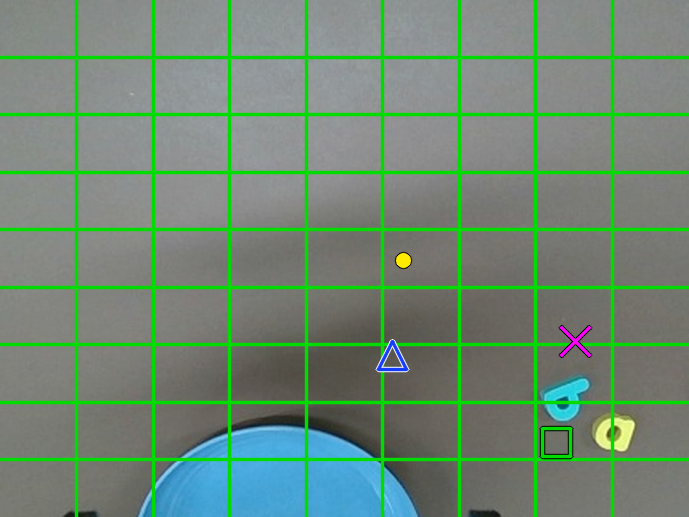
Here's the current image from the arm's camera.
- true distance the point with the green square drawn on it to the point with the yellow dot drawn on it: 168mm
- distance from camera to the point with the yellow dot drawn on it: 403mm
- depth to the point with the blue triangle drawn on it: 414mm
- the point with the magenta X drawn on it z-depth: 416mm
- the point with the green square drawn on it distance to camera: 428mm
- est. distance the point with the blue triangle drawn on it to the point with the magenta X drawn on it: 122mm
